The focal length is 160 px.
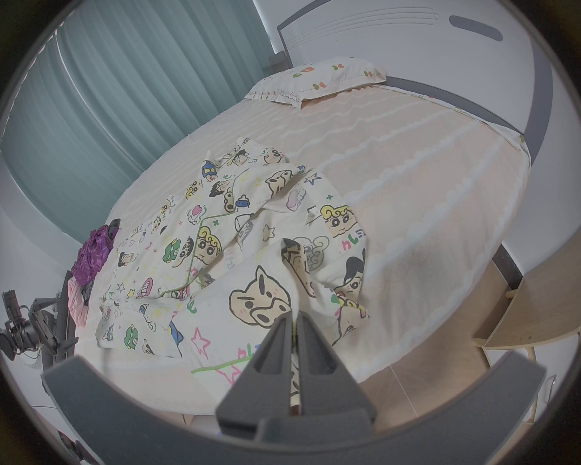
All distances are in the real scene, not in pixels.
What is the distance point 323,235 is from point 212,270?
142 mm

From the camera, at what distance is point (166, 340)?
0.433 ft

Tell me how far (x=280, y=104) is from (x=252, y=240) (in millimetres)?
573

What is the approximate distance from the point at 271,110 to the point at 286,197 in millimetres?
481

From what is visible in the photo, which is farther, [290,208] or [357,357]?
[290,208]

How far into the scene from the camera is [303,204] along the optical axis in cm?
18.5

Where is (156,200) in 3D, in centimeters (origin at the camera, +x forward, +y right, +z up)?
(40.6, -43.2, 10.5)

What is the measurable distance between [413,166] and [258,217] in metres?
0.224

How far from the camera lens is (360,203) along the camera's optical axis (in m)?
0.168

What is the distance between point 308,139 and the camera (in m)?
0.276

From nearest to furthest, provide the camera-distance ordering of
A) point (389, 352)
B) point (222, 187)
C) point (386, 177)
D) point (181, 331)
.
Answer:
point (389, 352), point (181, 331), point (386, 177), point (222, 187)

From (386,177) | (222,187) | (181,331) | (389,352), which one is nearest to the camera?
(389,352)

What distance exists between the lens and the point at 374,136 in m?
0.229

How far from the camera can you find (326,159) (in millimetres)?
225

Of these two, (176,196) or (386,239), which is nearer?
(386,239)

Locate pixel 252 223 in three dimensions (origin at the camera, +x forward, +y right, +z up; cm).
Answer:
(19.2, -4.7, 1.2)

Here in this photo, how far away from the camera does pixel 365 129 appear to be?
0.247 metres

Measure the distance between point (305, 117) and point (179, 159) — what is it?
58.5cm

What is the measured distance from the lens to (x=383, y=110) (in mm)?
278

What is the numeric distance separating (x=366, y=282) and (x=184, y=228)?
11.46 inches

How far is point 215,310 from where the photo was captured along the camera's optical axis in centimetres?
11.4

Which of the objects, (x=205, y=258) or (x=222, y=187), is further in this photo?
(x=222, y=187)

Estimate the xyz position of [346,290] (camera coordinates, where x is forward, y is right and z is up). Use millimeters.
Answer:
(117, 45, -46)
